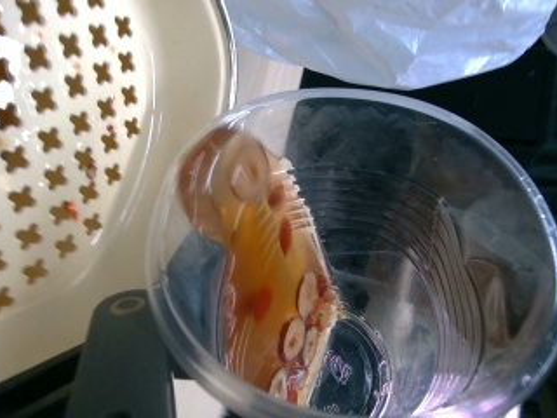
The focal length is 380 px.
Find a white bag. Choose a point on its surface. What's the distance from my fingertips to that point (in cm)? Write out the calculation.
Where the fingertips would meet: pixel (333, 237), depth ≈ 11.2 cm
White bag: pixel (390, 44), depth ≈ 17.4 cm
Forward = object depth − fingertip depth = 17.4 − 11.2 = 6.2 cm
Right of the fingertips ≈ 3.2 cm
Down from the fingertips ≈ -8.5 cm
Total distance = √(forward² + right² + down²) = √(6.2² + 3.2² + (-8.5)²) = 11.0 cm
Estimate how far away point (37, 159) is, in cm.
10.7
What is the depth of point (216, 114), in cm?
14.5
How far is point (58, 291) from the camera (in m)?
0.118
